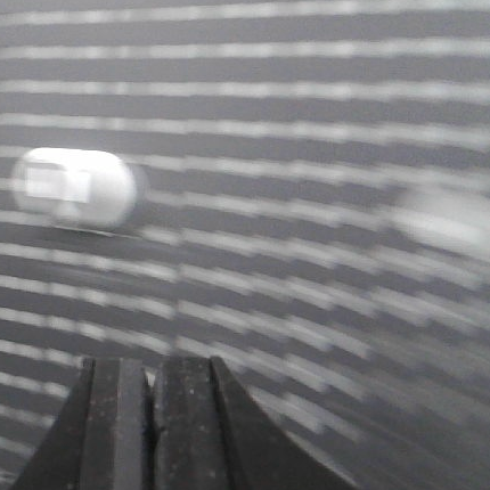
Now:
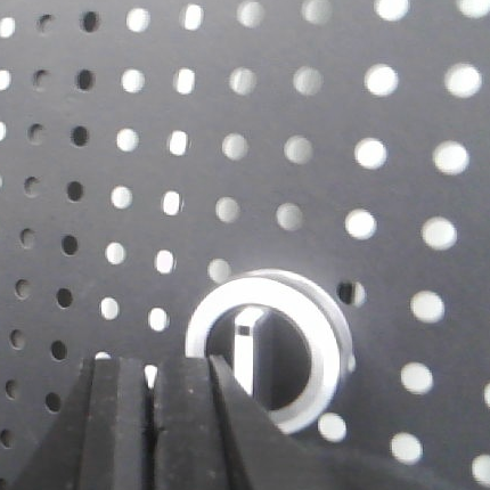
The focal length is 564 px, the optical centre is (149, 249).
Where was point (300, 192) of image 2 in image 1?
[138, 112]
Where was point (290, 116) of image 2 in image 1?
[132, 70]
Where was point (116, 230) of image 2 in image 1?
[35, 140]
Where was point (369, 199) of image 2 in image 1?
[172, 115]
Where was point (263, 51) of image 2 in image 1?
[118, 34]
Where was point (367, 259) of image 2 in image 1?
[171, 148]
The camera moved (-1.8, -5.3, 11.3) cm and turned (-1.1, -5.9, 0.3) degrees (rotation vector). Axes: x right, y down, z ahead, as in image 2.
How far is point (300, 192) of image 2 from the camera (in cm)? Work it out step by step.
Match in image 1: (138, 112)
Lens distortion: small
With the camera's turn undone = (138, 112) rotated by (1.1, 5.9, -0.3) degrees = (196, 100)
Shift in x = 196 - 300 = -104 px
Pixels from centre = 196 - 149 = 47 px
Depth = (focal length * move right - pixels from centre * move ahead) / shift = (564 * (-1.8) - 47 * 11.3) / (-104) = (-1015.2 - 531.1) / (-104) = -1546.3 / (-104) = 14.9 cm
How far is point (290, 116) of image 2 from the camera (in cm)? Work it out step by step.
Match in image 1: (132, 70)
Lens distortion: small
With the camera's turn undone = (132, 70) rotated by (1.1, 5.9, -0.3) degrees = (189, 58)
Shift in x = 189 - 290 = -101 px
Pixels from centre = 189 - 149 = 40 px
Depth = (focal length * move right - pixels from centre * move ahead) / shift = (564 * (-1.8) - 40 * 11.3) / (-101) = (-1015.2 - 452) / (-101) = -1467.2 / (-101) = 14.5 cm
